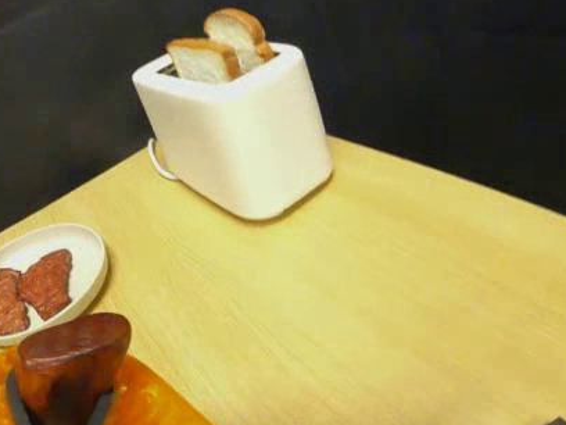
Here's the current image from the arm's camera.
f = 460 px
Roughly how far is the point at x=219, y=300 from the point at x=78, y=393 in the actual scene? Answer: ~11.7 in.
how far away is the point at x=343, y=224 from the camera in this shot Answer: ~16.9 in.
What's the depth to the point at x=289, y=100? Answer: ~15.6 in.
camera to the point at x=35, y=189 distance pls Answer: ~25.9 in.
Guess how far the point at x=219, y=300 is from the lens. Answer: ~15.3 in.
